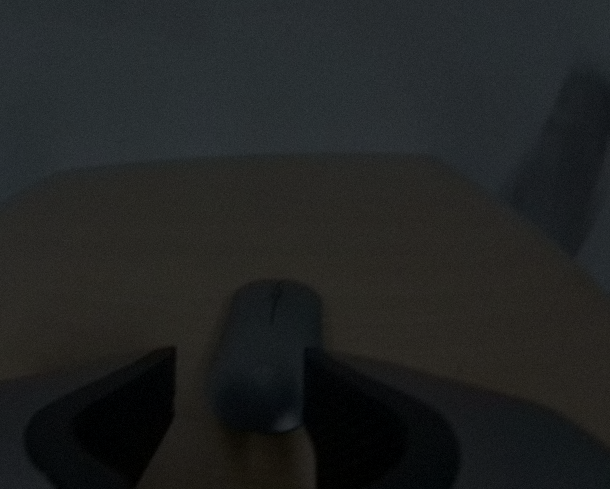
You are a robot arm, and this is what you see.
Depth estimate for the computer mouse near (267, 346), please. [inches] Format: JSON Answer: {"value_in": 5.3}
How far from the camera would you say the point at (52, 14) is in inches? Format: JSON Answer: {"value_in": 11.3}
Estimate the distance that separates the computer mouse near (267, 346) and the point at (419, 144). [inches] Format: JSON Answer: {"value_in": 23.1}
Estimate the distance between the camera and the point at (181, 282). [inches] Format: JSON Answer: {"value_in": 8.4}
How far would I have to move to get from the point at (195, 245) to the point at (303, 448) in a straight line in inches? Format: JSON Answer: {"value_in": 8.3}
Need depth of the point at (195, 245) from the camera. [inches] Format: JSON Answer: {"value_in": 10.2}
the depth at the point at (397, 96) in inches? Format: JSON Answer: {"value_in": 20.1}
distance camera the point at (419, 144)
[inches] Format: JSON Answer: {"value_in": 22.4}
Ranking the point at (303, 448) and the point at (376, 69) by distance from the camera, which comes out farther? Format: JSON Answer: {"value": "point at (376, 69)"}
